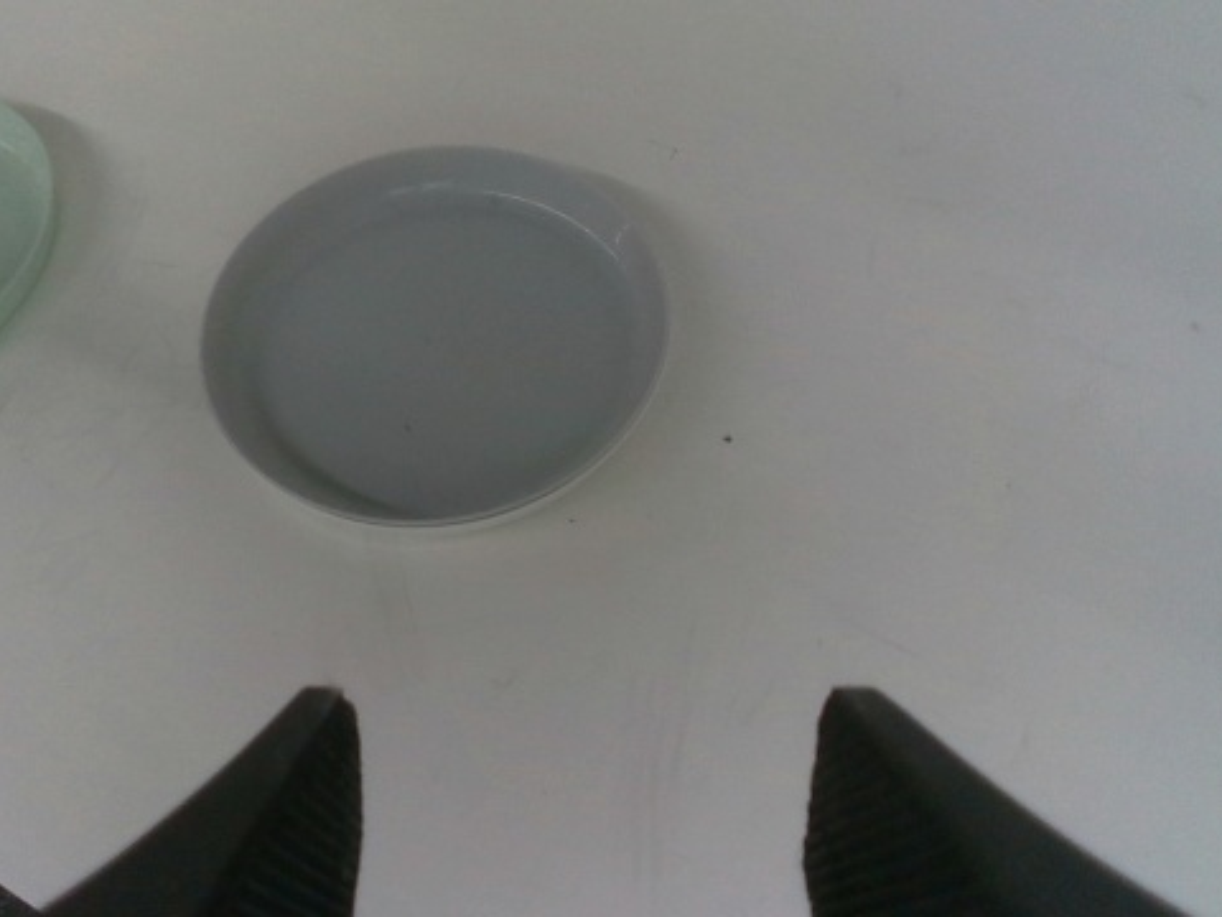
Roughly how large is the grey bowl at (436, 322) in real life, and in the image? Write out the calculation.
Physical size ~ 18.3 cm
Opposite edges: (204, 336), (665, 336)
Size in pixels = 665 - 204 = 461 px
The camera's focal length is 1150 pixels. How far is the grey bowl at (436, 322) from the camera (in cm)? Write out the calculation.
Depth = focal length * physical size / size in pixels = 1150 * 18.3 / 461 = 45.7 cm
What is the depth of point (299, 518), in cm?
43.6
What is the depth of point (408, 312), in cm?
47.6
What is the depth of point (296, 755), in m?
0.097
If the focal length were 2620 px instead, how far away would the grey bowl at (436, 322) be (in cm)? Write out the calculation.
Depth = focal length * physical size / size in pixels = 2620 * 18.3 / 461 = 104.0 cm
